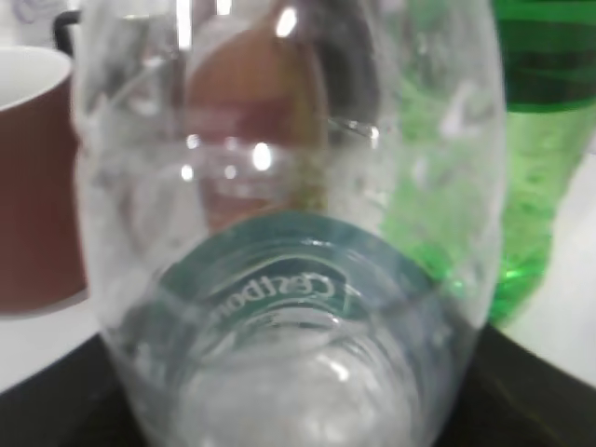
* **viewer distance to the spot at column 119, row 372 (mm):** 75
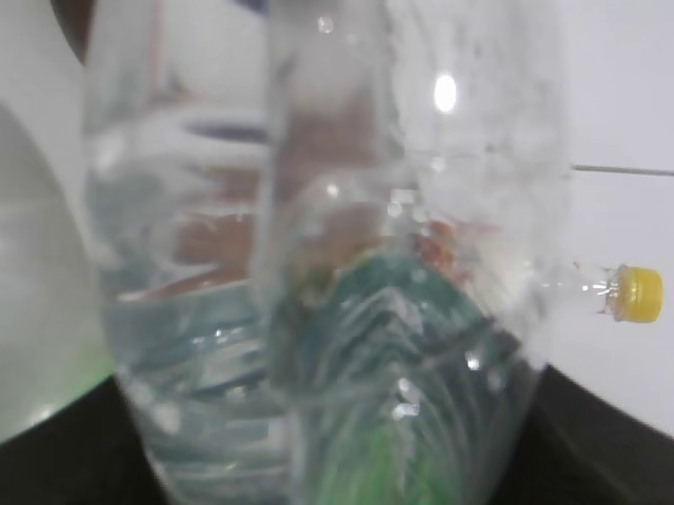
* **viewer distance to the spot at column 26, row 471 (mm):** 60
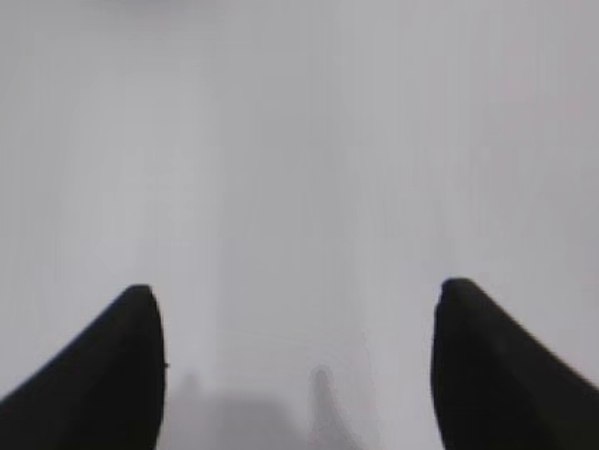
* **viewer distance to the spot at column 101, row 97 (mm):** 373
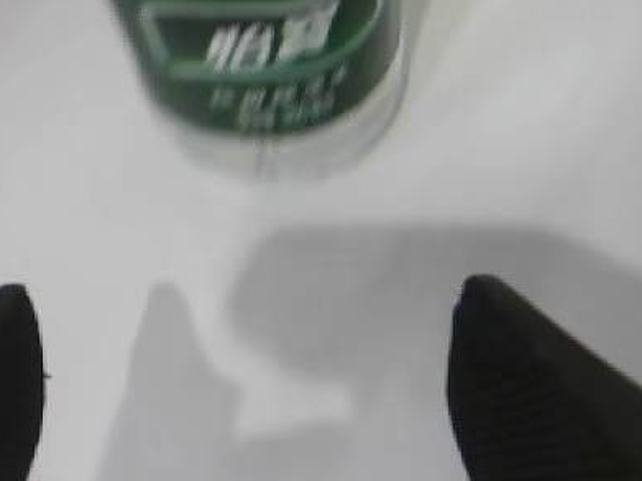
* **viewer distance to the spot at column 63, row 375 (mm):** 136
